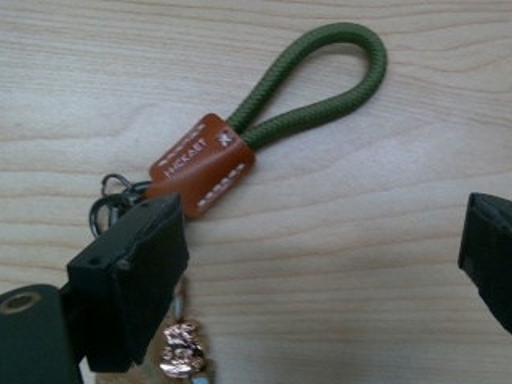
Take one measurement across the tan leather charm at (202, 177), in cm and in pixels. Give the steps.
True span ≈ 2.5 cm
Endpoints: (173, 145), (220, 196)
Span in pixels = √((220 − 173)² + (196 − 145)²) = 69 px
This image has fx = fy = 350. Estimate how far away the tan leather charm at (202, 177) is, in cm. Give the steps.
Distance from the camera = focal length × true span ÷ span in pixels = 350 × 2.5 ÷ 69 = 12.7 cm
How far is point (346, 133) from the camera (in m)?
0.135
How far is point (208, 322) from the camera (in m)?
0.128
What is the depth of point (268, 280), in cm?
13.0
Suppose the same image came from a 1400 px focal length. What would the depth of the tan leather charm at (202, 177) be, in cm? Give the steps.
Distance from the camera = focal length × true span ÷ span in pixels = 1400 × 2.5 ÷ 69 = 50.7 cm
